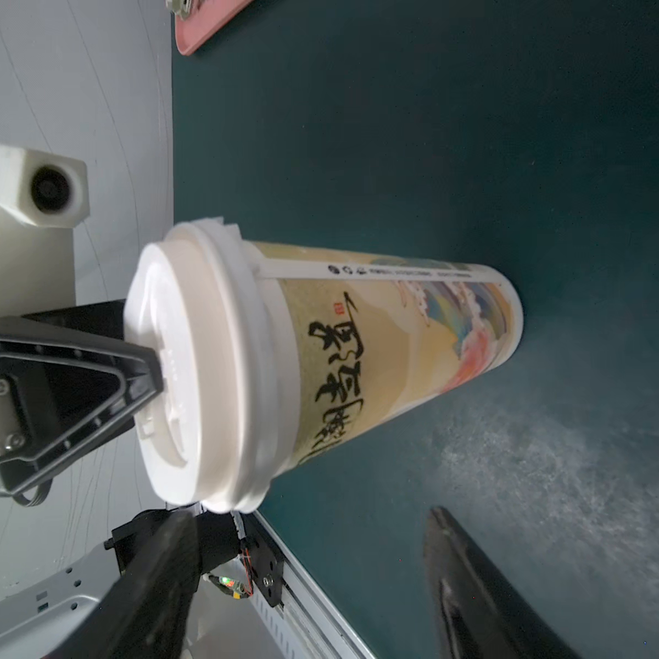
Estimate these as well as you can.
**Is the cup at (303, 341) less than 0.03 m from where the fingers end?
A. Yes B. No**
B. No

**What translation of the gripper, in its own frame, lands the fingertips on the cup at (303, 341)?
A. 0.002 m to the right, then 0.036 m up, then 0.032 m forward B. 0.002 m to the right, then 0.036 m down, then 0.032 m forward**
A. 0.002 m to the right, then 0.036 m up, then 0.032 m forward

